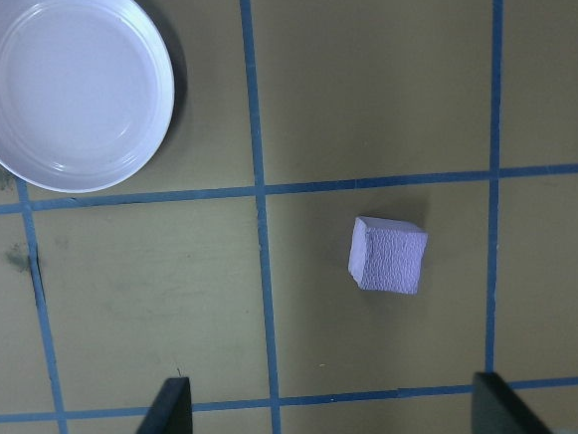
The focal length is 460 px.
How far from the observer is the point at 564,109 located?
456mm

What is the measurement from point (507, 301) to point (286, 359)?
250 mm

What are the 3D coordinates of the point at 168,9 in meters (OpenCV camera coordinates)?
(-0.115, -0.198, 0.438)

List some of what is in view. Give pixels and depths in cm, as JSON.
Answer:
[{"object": "purple block", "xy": [390, 257], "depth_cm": 42.1}]

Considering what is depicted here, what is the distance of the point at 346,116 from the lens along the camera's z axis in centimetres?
45.7

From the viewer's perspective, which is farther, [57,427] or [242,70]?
[57,427]

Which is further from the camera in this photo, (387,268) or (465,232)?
(465,232)

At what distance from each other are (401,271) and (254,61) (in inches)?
9.65

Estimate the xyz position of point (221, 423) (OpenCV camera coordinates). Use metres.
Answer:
(-0.077, 0.234, 0.523)

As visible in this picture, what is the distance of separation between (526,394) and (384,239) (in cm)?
27.6

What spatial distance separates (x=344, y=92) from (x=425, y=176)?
0.12m

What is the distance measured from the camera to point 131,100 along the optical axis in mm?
451

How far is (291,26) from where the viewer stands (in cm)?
44.1

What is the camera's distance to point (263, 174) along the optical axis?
469 millimetres

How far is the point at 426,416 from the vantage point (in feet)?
1.71

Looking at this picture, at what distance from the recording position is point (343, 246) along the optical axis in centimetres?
48.3

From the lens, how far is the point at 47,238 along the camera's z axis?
18.97 inches

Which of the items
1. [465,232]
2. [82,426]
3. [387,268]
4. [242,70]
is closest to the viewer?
[387,268]
